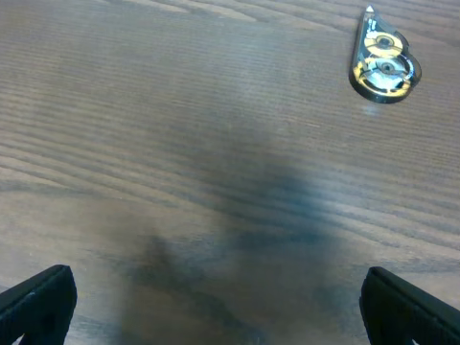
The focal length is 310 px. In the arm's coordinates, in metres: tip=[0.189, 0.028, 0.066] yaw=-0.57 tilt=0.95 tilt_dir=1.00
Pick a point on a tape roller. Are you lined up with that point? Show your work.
Tape roller: at (384, 68)
Going straight down, the gripper lands at: (213, 307)
Gap right in the picture ≈ 0.123 m
Gap up in the picture ≈ 0.160 m
Picture right, in the arm's axes = (cos(yaw), sin(yaw)) = (cos(-0.57), sin(-0.57)) = (0.842, -0.540)
Picture up, in the arm's axes = (-sin(yaw), cos(yaw)) = (0.540, 0.842)
Move = gap right × picture right + gap up × picture up = 0.123 × (0.842, -0.540) + 0.160 × (0.540, 0.842) = (0.190, 0.068) m
Target = tip + move = (0.189, 0.028) + (0.190, 0.068) = (0.379, 0.096) m
Length of the move = √(0.190² + 0.068²) = 0.202 m
Lined up (within 0.02 m)? 0.202 ≥ 0.02, so no
